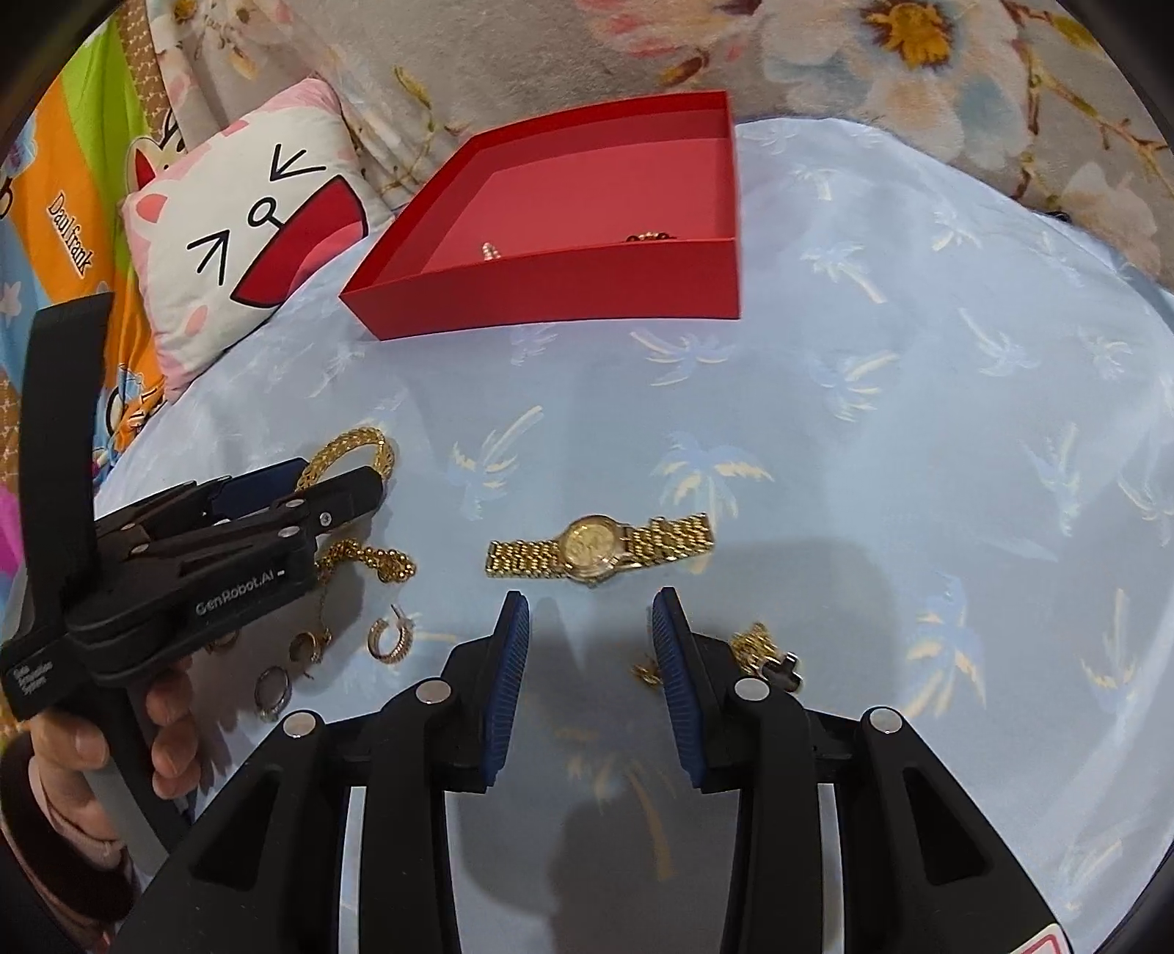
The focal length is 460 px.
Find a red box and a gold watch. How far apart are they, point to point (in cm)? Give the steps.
Red box: at (556, 190), depth ≈ 30.9 cm
Gold watch: at (593, 548), depth ≈ 14.4 cm
Offset in the image plane ≈ 26.5 cm
Depth offset = 30.9 − 14.4 = 16.5 cm
Straight-line distance = √(offset in the image plane² + depth offset²) = √(26.5² + 16.5²) = 31.2 cm
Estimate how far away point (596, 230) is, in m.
0.27
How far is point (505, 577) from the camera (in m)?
0.15
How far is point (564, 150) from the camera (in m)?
0.34
